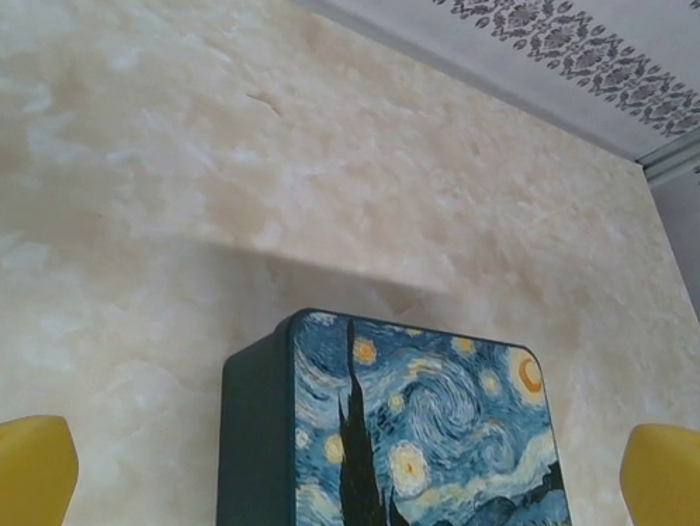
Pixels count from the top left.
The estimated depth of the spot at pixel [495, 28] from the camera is 556 mm.
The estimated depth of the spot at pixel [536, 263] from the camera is 513 mm.
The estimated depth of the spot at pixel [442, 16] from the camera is 533 mm.
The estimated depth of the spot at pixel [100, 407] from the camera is 252 mm.
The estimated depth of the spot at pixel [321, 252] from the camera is 365 mm.
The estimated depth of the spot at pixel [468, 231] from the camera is 470 mm.
